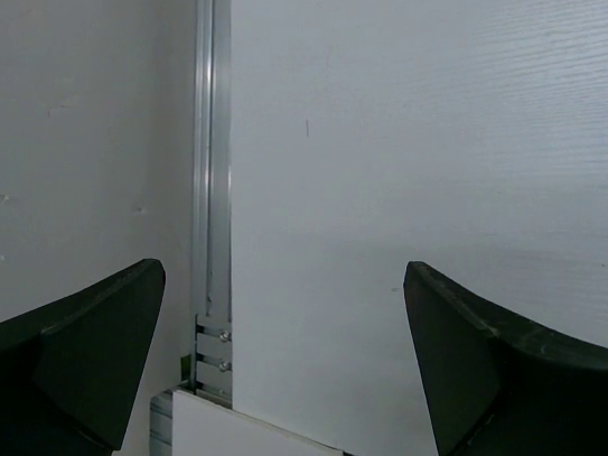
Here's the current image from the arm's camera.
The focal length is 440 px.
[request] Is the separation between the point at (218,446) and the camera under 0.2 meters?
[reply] Nope.
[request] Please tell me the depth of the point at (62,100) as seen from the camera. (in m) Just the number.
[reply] 0.352
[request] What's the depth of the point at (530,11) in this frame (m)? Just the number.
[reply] 0.259
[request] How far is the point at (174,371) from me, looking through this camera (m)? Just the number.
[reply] 0.476
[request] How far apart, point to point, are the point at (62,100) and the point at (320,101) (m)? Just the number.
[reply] 0.211
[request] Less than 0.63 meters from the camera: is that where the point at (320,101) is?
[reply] Yep.
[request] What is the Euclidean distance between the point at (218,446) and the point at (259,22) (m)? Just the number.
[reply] 0.380
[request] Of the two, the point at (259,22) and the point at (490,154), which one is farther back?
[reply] point at (259,22)
